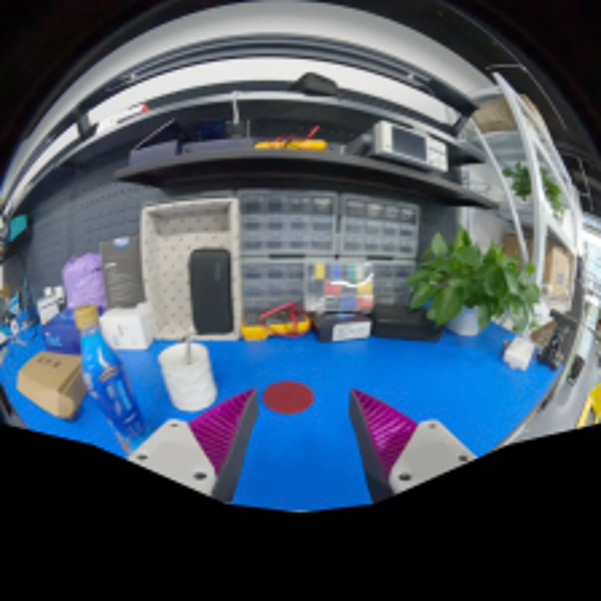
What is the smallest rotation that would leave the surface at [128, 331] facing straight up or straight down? 89 deg
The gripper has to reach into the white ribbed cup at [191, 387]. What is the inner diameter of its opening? 0.08 m
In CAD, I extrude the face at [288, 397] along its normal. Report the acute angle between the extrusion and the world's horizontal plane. 90 deg
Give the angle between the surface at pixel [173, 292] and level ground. 87 deg
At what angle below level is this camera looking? 18 deg
